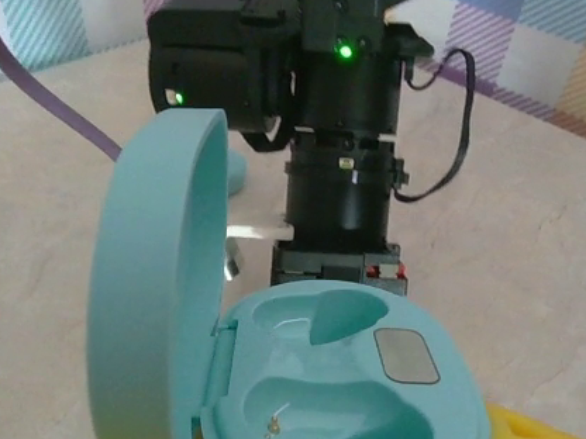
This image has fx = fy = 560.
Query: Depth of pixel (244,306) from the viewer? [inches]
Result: I'd estimate 3.8 in.
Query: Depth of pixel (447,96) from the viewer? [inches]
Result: I'd estimate 26.7 in.
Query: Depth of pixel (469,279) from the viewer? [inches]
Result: I'd estimate 16.9 in.
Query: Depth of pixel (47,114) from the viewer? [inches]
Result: I'd estimate 22.0 in.
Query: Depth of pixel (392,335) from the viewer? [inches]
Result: I'd estimate 3.5 in.
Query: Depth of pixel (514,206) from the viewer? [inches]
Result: I'd estimate 20.2 in.
